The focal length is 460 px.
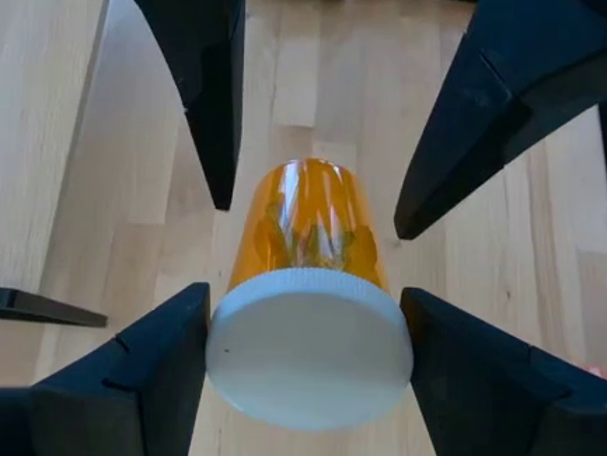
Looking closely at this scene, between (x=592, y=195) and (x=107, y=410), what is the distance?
0.58 m

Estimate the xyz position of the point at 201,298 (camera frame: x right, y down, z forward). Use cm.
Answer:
(-2.2, 1.5, 9.4)

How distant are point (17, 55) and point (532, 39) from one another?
334mm

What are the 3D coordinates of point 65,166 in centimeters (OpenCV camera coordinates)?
(-15.7, -4.1, 28.6)

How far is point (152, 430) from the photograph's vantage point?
6.5 centimetres

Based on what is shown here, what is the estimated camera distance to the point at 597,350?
46.9 centimetres

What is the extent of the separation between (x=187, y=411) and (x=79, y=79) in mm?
295

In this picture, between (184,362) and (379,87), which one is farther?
(379,87)

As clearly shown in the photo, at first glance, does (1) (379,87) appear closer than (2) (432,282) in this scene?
No

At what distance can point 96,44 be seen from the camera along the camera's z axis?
31.9 centimetres

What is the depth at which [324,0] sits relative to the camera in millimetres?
539

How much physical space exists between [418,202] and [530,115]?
36 millimetres

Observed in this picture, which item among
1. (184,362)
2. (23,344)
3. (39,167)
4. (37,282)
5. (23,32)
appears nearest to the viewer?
(184,362)

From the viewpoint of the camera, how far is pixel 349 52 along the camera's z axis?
52.3 cm

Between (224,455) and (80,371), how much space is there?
0.37 meters

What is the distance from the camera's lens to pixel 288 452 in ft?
1.29

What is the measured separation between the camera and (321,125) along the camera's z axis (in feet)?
1.61

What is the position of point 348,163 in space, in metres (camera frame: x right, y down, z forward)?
(0.046, -0.068, 0.483)

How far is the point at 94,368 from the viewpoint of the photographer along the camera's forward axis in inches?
2.49

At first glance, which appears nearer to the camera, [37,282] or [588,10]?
[588,10]

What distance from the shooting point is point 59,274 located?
1.329ft

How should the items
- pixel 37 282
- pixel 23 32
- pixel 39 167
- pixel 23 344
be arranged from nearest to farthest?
pixel 37 282 → pixel 39 167 → pixel 23 32 → pixel 23 344

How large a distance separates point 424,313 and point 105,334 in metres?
0.37
